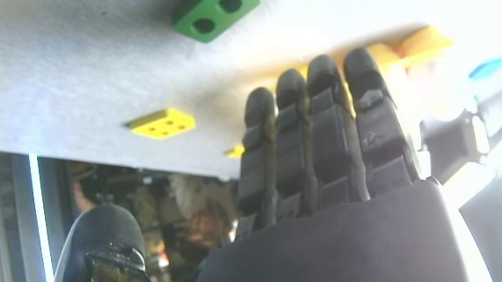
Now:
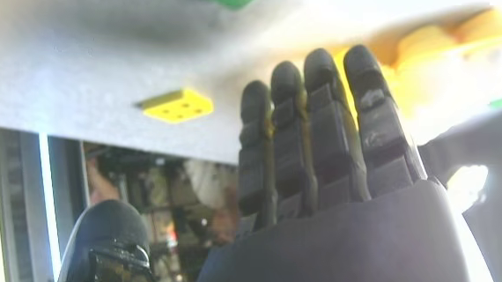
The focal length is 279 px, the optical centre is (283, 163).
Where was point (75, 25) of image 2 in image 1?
[72, 61]
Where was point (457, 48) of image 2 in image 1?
[400, 61]
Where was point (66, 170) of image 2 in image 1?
[56, 191]
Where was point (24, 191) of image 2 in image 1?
[16, 213]
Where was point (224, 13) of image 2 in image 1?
[198, 46]
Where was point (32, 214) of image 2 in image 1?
[25, 235]
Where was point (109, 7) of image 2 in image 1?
[101, 45]
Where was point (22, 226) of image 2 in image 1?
[16, 247]
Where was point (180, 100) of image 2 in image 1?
[164, 119]
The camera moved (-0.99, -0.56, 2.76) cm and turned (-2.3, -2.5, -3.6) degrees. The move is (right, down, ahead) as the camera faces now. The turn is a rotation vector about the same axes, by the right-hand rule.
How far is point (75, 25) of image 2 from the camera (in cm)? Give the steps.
In image 1: (72, 61)
Lens distortion: too large to triangulate
Depth ≈ 12.7 cm
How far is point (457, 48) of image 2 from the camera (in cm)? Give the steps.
In image 1: (400, 61)
Lens distortion: too large to triangulate
Depth ≈ 18.0 cm
